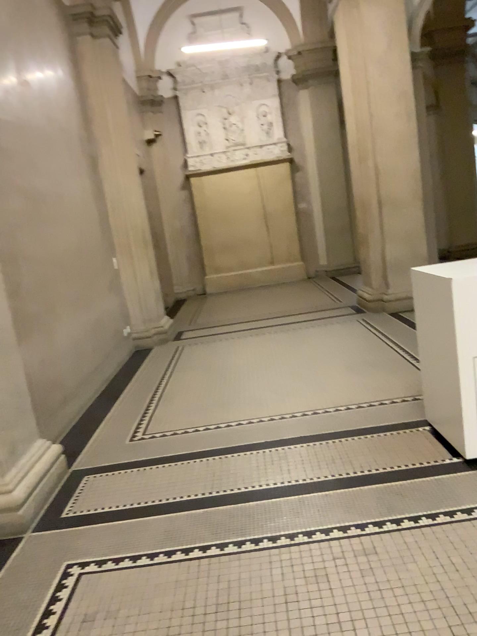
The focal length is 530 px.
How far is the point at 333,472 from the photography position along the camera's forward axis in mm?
2986

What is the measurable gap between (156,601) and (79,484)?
1.28 meters

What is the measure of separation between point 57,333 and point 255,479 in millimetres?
2295

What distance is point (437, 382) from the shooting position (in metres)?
3.02

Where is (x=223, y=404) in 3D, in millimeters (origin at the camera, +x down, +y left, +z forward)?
(715, 127, 4289)

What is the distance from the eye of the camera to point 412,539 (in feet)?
7.35

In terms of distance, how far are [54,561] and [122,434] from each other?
4.93ft

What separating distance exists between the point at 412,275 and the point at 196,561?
6.20ft

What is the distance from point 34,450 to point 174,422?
3.74 feet

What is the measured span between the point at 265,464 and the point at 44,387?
187cm

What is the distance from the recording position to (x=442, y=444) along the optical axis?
119 inches

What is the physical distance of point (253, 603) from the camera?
204cm

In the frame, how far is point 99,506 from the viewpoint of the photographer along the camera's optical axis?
2.93m

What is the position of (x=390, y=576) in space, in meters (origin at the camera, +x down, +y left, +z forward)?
(1.00, -0.58, 2.06)

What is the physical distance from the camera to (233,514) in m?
2.64

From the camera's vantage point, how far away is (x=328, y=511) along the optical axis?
253 centimetres

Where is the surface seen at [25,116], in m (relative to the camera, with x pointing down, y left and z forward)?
(-1.61, 1.74, 4.31)

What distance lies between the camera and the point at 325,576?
2109mm
